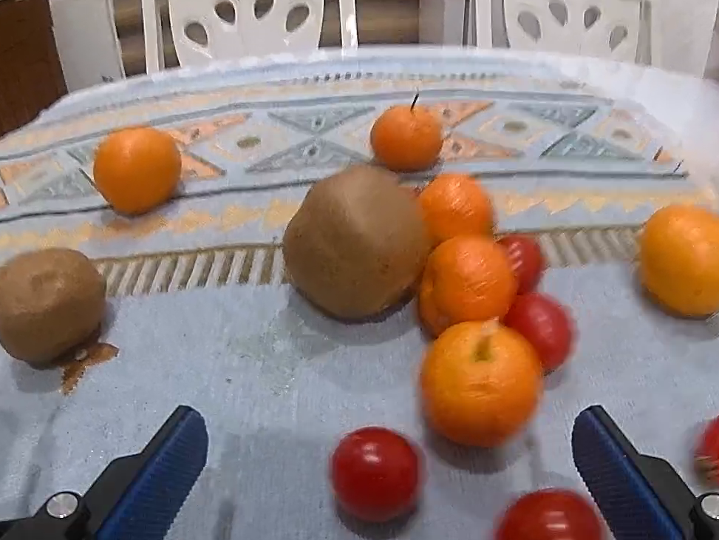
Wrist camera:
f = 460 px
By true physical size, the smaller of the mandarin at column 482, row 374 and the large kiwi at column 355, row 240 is the mandarin.
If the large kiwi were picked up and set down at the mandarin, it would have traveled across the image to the right.
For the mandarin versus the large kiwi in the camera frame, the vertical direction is down.
